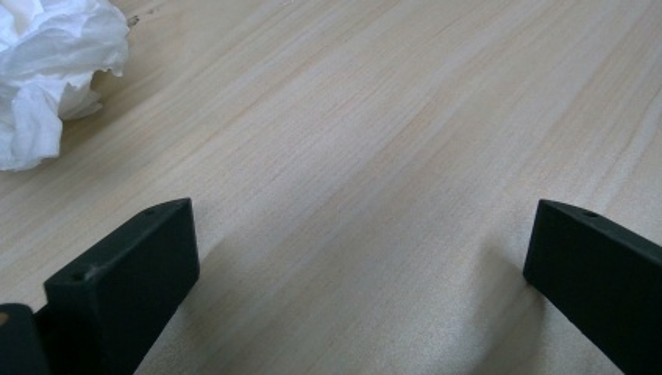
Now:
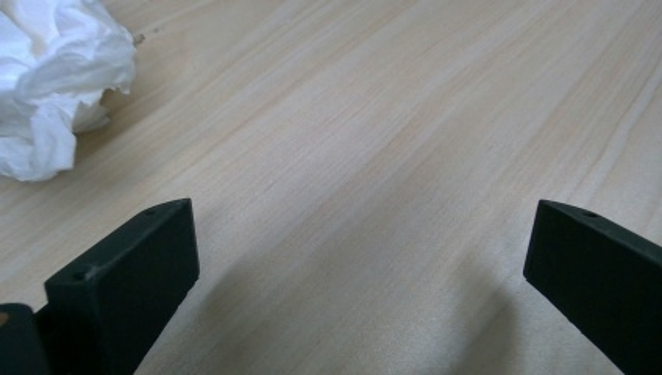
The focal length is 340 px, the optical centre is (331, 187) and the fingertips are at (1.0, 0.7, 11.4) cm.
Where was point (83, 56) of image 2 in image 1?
[69, 33]
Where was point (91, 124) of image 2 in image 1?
[82, 110]
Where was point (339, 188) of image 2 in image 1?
[350, 177]
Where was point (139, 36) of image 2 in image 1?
[133, 18]
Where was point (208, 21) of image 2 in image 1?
[207, 1]
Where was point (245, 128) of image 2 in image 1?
[249, 114]
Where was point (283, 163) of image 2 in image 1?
[289, 151]
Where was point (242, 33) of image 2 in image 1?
[244, 14]
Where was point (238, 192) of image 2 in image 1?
[241, 183]
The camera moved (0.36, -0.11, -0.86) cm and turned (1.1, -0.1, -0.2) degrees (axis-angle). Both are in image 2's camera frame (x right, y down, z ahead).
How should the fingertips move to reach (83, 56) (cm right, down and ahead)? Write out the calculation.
Same point in image 1: (69, 33)
Lens distortion: small
Without the rotation = (69, 33) rotated by (-1.1, 0.1, 0.2) degrees = (73, 40)
Disparity in y = 40 - 56 = -16 px
Pixels from centre = 40 - 187 = -147 px
Depth = (focal length * move down - pixels from centre * move ahead) / disparity = (340 * (-0.11) - (-147) * (-0.86)) / (-16) = (-37.4 - 126.42) / (-16) = -163.82 / (-16) = 10.2 cm
Right of the camera = (x - centre x) * depth / focal length = (83 - 331) * 10.2 / 340 = -7.4 cm
Down from the camera = (y - centre y) * depth / focal length = (56 - 187) * 10.2 / 340 = -3.9 cm
Offset = (right, down, depth) - fingertips = (-7.4, -3.9, 10.2) - (1.0, 0.7, 11.4) = (-8.4, -4.6, -1.2) cm
Would closing now pinch that exact spot? no
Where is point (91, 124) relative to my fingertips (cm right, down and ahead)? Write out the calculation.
Same point in image 1: (82, 110)
Lens distortion: small
Without the rotation = (82, 110) rotated by (-1.1, 0.1, 0.2) degrees = (84, 116)
Disparity in y = 116 - 124 = -8 px, too small to triangulate
Estimated depth ≈ 12.7 cm
Right of the camera = (x - centre x) * depth / focal length = (91 - 331) * 12.7 / 340 = -9.0 cm
Down from the camera = (y - centre y) * depth / focal length = (124 - 187) * 12.7 / 340 = -2.4 cm
Offset = (right, down, depth) - fingertips = (-9.0, -2.4, 12.7) - (1.0, 0.7, 11.4) = (-10.0, -3.1, 1.3) cm
Would closing now pinch that exact spot? no
